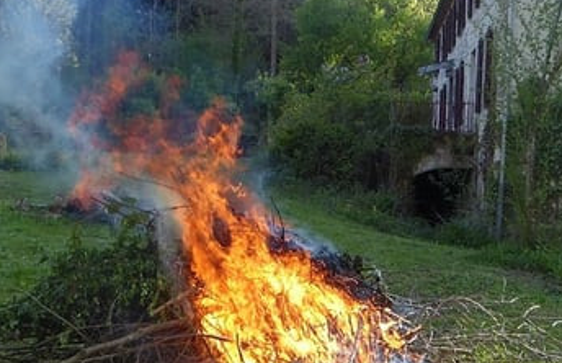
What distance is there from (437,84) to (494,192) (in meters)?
15.6

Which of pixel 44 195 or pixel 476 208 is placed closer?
pixel 44 195

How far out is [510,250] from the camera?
16.0m

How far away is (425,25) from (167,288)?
35097mm

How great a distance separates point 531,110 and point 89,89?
14186 mm

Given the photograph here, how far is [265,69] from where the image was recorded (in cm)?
4216

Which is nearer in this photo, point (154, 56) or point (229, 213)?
point (229, 213)

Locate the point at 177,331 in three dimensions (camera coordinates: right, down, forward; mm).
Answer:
(-633, 908, 5372)

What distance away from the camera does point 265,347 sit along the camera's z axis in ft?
18.0

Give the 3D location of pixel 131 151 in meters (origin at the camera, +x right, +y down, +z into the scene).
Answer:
(-1.58, -0.32, 9.24)

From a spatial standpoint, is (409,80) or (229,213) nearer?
(229,213)

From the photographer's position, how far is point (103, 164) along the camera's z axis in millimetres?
14262

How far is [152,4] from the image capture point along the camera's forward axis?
41211 millimetres

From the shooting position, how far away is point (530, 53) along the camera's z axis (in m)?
17.9

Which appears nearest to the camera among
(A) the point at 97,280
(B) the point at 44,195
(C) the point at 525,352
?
(A) the point at 97,280

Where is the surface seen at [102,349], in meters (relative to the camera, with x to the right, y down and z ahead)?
(-1.05, 0.98, 5.18)

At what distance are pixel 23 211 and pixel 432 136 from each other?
38.9ft

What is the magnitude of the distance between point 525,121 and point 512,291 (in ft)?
16.7

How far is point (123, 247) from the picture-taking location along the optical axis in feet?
19.3

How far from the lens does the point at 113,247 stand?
19.5 feet

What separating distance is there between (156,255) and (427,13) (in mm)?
35556

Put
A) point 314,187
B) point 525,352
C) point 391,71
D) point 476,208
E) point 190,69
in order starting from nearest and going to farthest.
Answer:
point 525,352 → point 476,208 → point 314,187 → point 391,71 → point 190,69

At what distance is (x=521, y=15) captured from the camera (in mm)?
18891
